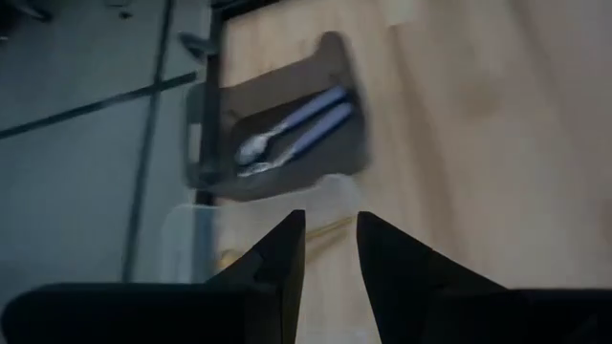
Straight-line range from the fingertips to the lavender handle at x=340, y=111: 27.5 cm.
